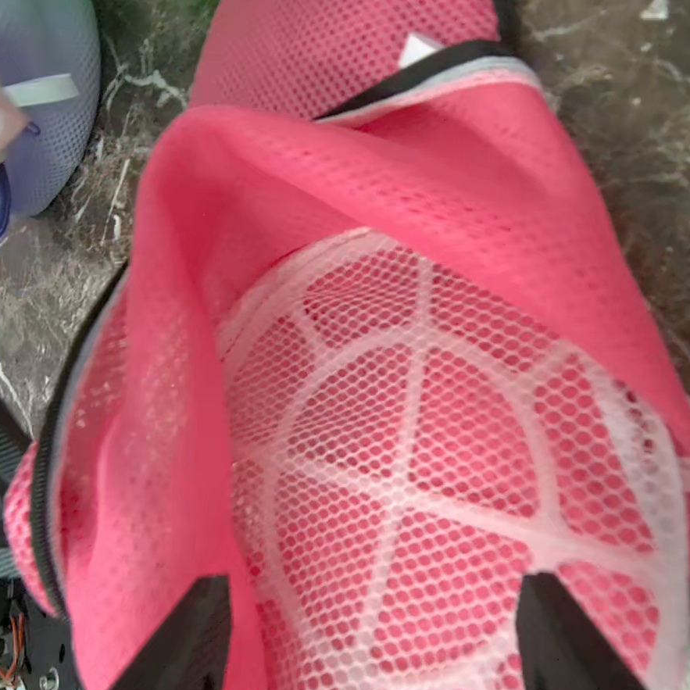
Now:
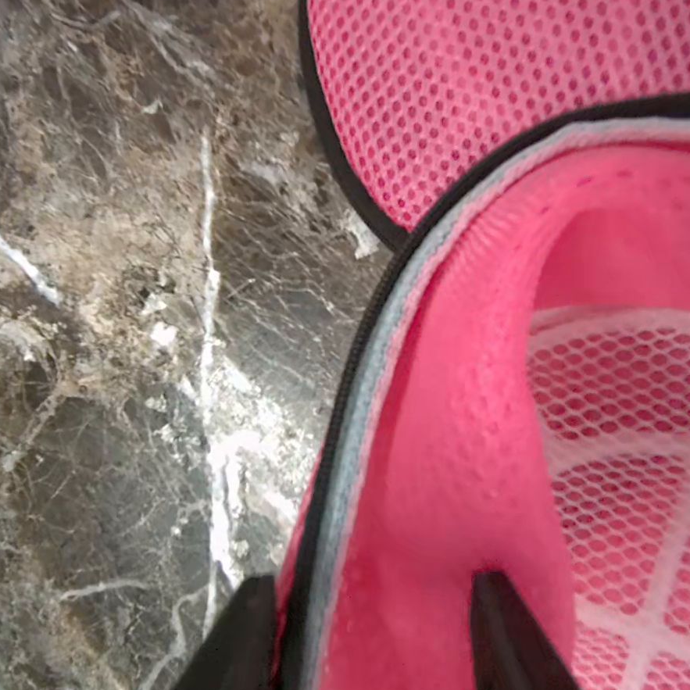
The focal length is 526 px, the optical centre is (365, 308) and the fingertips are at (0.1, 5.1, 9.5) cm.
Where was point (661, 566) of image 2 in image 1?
[404, 433]
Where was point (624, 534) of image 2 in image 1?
[381, 414]
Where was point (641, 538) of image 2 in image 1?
[391, 414]
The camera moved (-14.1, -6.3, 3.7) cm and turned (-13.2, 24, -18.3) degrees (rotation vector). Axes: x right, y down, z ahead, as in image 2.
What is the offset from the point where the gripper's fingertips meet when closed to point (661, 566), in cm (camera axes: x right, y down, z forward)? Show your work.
Same point in image 1: (404, 433)
Lens distortion: small
Without the rotation = (404, 433) rotated by (13.2, -24, 18.3) degrees = (157, 284)
Parallax in x = 157 - 661 = -504 px
Pixels from centre = 157 - 365 = -208 px
Depth = (focal length * move right - pixels from centre * move ahead) / parallax = (526 * (-14.1) - (-208) * 3.7) / (-504) = (-7416.6 - (-769.6)) / (-504) = -6647 / (-504) = 13.2 cm
Right of the camera ≈ 7.5 cm
Down from the camera ≈ 6.1 cm
Offset = (right, down, depth) - fingertips = (7.5, 6.1, 13.2) - (0.1, 5.1, 9.5) = (7.4, 1.0, 3.7) cm
If I closed now, would that point be between the fingertips? no
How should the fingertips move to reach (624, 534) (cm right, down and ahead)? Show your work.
Same point in image 1: (381, 414)
Lens distortion: small
Without the rotation = (381, 414) rotated by (13.2, -24, 18.3) degrees = (137, 258)
Parallax in x = 137 - 624 = -487 px
Pixels from centre = 137 - 365 = -228 px
Depth = (focal length * move right - pixels from centre * move ahead) / parallax = (526 * (-14.1) - (-228) * 3.7) / (-487) = (-7416.6 - (-843.6)) / (-487) = -6573 / (-487) = 13.5 cm
Right of the camera ≈ 6.7 cm
Down from the camera ≈ 5.4 cm
Offset = (right, down, depth) - fingertips = (6.7, 5.4, 13.5) - (0.1, 5.1, 9.5) = (6.6, 0.3, 4.0) cm
If I closed now, would that point be between the fingertips? no
